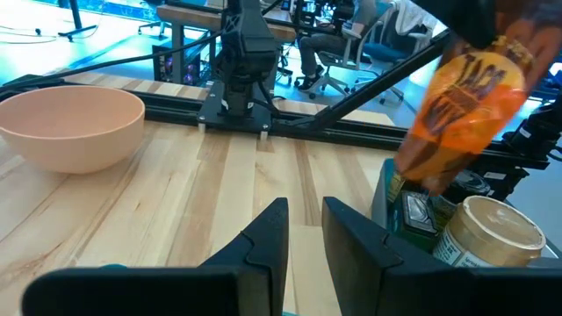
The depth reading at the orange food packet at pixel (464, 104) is 191 mm.
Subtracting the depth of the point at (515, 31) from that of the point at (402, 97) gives 3299 mm.
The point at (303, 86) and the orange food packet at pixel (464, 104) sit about 3075 mm from each other.
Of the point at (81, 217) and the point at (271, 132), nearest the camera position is the point at (81, 217).
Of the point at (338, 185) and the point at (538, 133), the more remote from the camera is the point at (538, 133).
